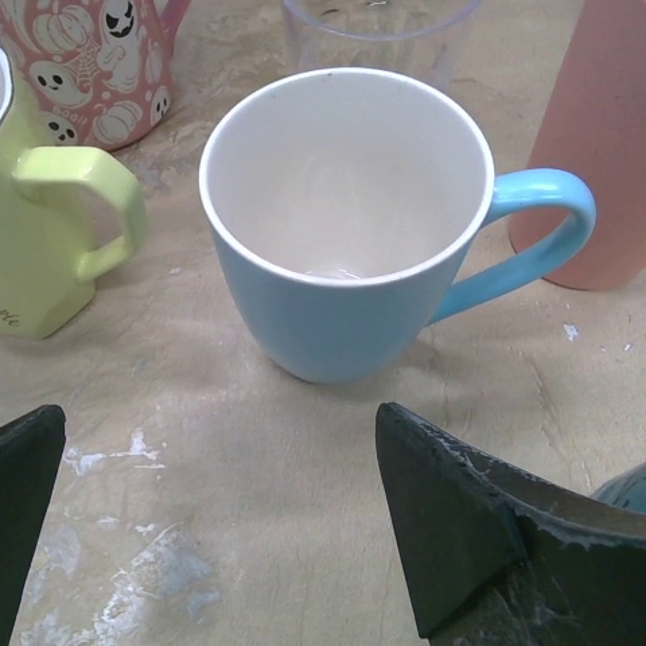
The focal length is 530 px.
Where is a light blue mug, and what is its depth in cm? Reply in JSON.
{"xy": [350, 187], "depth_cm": 20.2}
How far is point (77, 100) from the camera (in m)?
0.266
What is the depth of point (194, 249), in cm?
26.8
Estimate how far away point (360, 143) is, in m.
0.182
